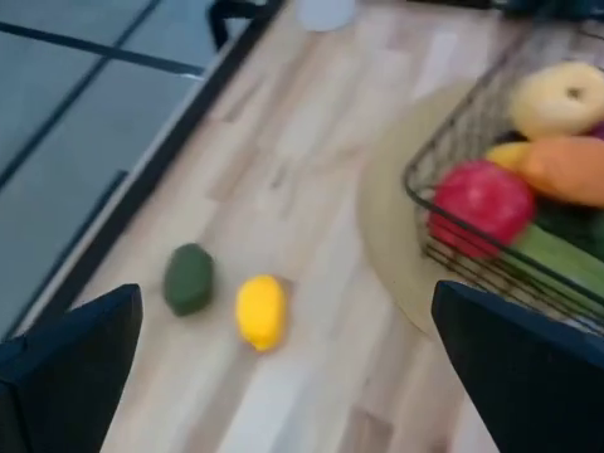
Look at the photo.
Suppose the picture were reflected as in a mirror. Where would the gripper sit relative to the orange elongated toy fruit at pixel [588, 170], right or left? right
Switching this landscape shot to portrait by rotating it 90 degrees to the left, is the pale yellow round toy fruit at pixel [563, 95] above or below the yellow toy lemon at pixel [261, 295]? above
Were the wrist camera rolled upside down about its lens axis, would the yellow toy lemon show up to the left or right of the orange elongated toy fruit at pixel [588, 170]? right
